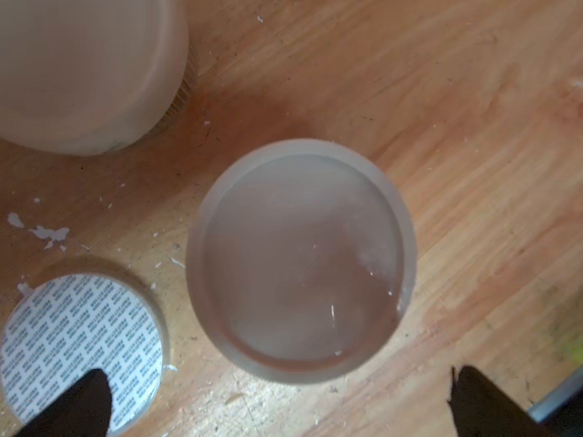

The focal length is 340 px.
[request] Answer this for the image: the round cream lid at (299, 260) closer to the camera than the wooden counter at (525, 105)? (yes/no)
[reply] Yes
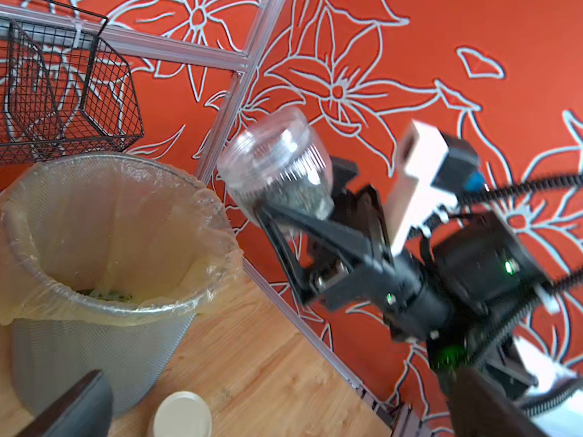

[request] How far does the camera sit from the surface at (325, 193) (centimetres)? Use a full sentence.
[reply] The z-distance from the camera to the surface at (325, 193) is 25.4 centimeters.
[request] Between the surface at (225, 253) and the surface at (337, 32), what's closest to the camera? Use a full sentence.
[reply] Comparing the surface at (225, 253) with the surface at (337, 32), the nearer to the camera is the surface at (225, 253).
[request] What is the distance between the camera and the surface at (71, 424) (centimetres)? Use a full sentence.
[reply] Measured from the camera, the surface at (71, 424) is 8.1 centimeters away.
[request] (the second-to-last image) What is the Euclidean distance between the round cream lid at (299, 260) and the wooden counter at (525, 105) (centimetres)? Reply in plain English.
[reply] Straight-line distance, the round cream lid at (299, 260) to the wooden counter at (525, 105): 17.1 centimeters.
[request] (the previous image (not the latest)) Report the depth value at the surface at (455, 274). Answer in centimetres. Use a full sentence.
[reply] From the lens, the surface at (455, 274) is about 20.9 centimeters away.
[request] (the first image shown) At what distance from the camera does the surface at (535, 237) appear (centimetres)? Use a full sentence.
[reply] The surface at (535, 237) lies at roughly 21.1 centimeters from the camera.
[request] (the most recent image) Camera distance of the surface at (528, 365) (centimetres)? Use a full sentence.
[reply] The surface at (528, 365) has a depth from the camera of 32.9 centimeters.
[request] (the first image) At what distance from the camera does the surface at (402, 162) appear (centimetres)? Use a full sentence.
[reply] The camera sees the surface at (402, 162) at a depth of 20.0 centimeters.
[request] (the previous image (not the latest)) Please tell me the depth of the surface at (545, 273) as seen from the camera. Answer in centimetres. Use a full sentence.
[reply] Relative to the camera, the surface at (545, 273) sits at a depth of 21.4 centimeters.
